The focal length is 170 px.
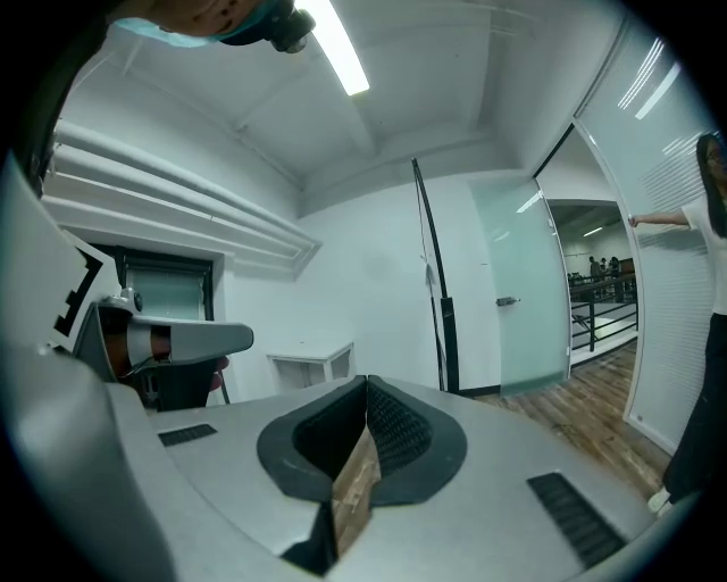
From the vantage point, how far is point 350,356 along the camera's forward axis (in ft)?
6.492

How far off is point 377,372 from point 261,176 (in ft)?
9.325

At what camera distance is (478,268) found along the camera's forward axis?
1.559m

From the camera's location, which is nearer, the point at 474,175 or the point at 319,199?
the point at 474,175

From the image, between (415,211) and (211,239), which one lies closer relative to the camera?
(211,239)

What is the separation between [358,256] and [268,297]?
117.4cm

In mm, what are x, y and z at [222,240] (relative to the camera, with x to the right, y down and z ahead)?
(-1381, -490, 1335)

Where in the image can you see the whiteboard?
(432, 277)

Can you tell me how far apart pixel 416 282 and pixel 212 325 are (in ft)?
5.898

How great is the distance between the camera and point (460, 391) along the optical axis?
1.585 meters

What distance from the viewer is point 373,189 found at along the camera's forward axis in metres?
2.067

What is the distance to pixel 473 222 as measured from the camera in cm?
158.3

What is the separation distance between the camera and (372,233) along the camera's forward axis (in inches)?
77.34

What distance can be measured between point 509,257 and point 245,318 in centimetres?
276.2

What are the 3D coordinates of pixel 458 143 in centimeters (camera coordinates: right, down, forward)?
(126.0, -200.1, 172.8)

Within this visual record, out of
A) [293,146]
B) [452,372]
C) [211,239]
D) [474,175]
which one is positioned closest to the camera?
[452,372]

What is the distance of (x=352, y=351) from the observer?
1.981 metres

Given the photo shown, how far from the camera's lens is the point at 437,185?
1.723 meters
